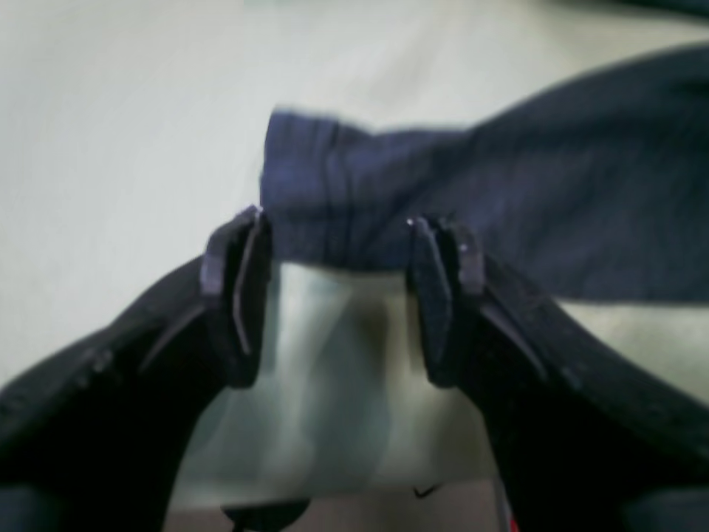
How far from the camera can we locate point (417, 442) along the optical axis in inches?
5.14

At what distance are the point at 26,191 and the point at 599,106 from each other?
200 mm

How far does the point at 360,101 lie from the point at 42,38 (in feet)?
0.406

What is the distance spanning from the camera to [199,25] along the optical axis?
0.146 meters

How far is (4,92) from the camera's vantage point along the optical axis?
0.147 m

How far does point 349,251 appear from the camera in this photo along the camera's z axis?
128 millimetres

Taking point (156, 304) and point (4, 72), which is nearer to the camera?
point (156, 304)

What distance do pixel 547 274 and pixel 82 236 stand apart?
0.159 metres

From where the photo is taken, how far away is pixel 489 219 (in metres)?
0.129

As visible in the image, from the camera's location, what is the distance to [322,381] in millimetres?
133

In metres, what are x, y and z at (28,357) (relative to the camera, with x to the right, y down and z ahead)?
(-0.114, 0.032, 0.136)

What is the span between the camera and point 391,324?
0.134m

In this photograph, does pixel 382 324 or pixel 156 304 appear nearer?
pixel 156 304

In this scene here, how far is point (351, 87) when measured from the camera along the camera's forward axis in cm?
14.2

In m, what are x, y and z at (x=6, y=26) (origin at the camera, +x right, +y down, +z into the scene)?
(-0.134, -0.092, 0.149)

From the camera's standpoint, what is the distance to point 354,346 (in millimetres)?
134

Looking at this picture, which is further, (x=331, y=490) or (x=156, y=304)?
(x=331, y=490)

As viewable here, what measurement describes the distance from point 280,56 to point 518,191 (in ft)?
0.313

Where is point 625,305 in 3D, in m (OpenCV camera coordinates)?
(0.085, 0.012, 0.127)

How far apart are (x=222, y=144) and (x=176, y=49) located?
41 mm

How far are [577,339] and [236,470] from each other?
4.52 inches
